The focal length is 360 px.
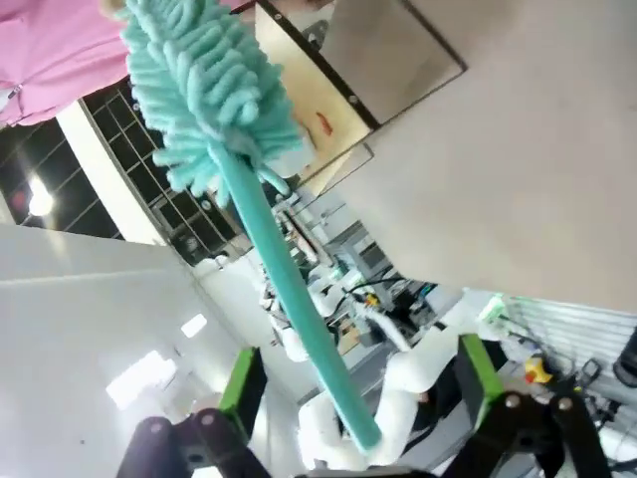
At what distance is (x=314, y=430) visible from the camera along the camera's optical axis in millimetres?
993

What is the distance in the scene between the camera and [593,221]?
33.9 cm

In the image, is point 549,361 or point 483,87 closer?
point 483,87

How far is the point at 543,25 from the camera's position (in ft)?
0.785

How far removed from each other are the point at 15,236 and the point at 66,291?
61.2 centimetres

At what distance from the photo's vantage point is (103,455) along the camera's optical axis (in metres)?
1.588

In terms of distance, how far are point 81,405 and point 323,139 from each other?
86.12 inches

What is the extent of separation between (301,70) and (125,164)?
582.8 centimetres

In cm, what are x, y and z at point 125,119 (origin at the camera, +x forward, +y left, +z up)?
(518.2, 304.0, 213.1)

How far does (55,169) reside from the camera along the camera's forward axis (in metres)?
4.668

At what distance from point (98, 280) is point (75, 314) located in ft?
2.517

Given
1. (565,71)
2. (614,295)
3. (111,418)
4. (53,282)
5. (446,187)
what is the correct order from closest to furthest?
(565,71) < (614,295) < (446,187) < (111,418) < (53,282)

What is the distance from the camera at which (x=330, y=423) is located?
38.97 inches

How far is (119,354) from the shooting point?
258.3cm

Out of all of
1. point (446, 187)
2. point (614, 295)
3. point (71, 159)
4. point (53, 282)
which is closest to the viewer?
point (614, 295)

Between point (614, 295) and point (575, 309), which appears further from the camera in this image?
point (575, 309)

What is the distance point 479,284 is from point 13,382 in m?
2.078

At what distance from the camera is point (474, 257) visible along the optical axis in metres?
0.668

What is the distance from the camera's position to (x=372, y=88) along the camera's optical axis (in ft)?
1.889

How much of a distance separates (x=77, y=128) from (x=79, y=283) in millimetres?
3661

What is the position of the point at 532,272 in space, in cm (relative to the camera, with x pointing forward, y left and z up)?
(52.0, -36.7, -3.9)

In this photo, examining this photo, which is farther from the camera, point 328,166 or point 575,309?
point 575,309

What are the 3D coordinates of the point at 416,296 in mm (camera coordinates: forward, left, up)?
(2516, -763, -344)
